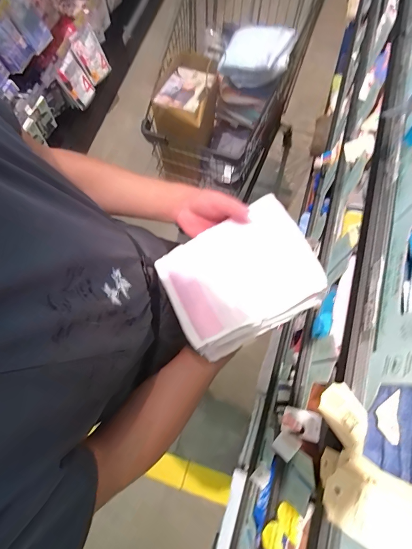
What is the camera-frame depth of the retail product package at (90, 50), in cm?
152.9
